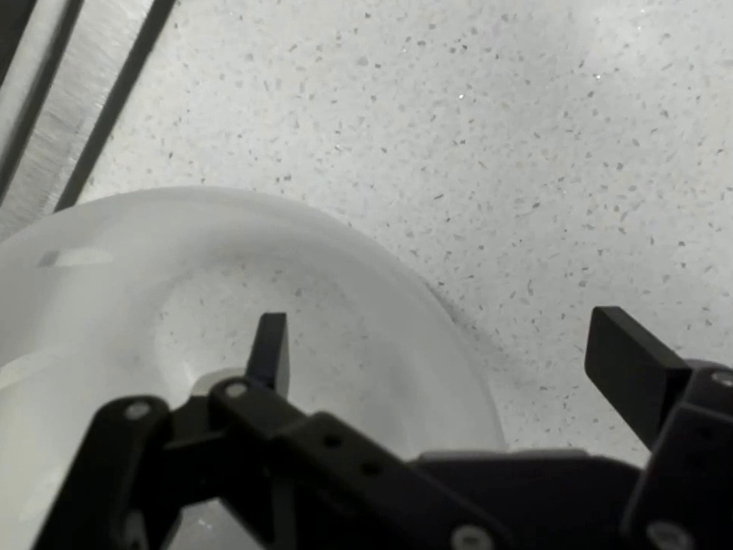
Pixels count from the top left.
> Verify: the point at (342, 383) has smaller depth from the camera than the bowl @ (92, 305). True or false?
false
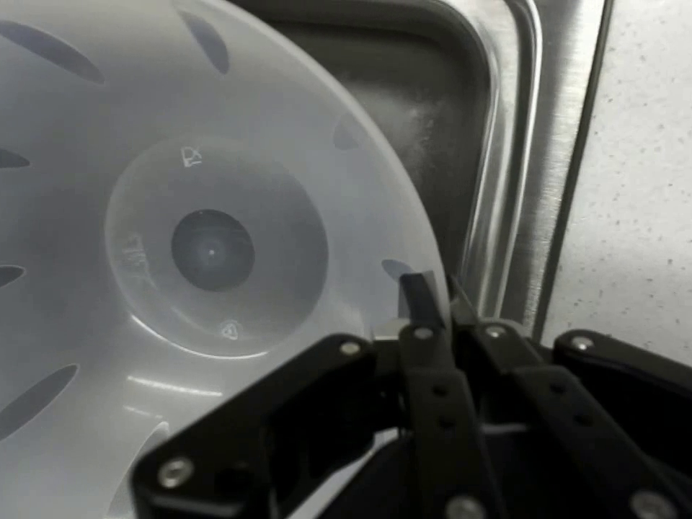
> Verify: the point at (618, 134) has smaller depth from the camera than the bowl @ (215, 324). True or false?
false
